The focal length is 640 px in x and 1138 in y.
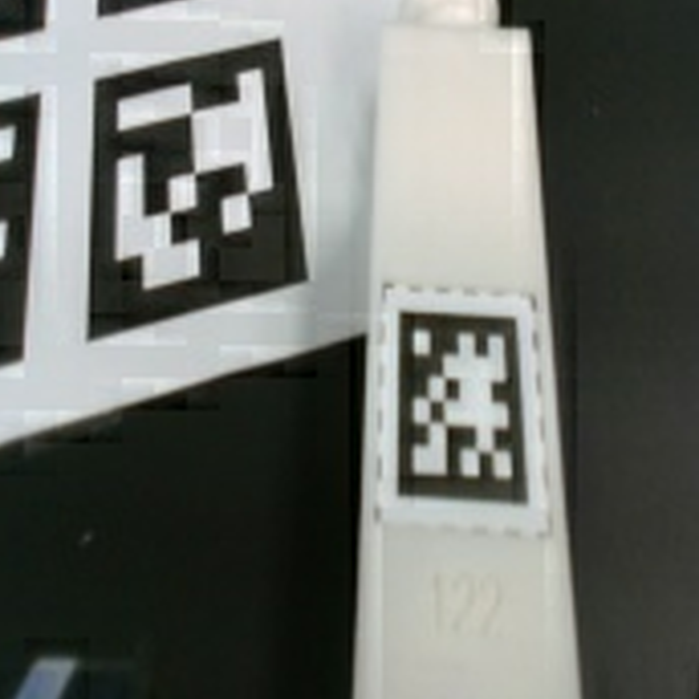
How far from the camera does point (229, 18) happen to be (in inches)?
7.13

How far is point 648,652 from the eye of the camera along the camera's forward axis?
0.12 m

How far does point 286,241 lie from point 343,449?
35 millimetres

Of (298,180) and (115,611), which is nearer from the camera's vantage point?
(115,611)

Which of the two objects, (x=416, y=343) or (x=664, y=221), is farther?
(x=664, y=221)

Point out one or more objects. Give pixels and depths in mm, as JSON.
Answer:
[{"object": "marker board", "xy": [111, 168], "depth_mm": 163}, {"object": "leg", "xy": [449, 412], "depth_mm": 101}]

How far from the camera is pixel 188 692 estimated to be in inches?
4.63

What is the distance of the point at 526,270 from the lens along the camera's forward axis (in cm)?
11.0

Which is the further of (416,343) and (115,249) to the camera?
(115,249)

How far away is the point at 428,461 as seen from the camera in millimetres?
98

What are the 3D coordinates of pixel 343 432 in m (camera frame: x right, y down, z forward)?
(-0.001, 0.010, 0.135)

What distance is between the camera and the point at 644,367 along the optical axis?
0.14 metres

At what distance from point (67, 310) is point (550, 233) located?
0.11 meters

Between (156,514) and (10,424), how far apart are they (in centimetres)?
3.4

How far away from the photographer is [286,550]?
12.6cm

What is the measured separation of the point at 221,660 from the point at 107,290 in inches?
2.32

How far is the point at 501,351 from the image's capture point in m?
0.10

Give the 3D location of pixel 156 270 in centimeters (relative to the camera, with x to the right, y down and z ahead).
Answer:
(-4.4, -1.0, 15.1)
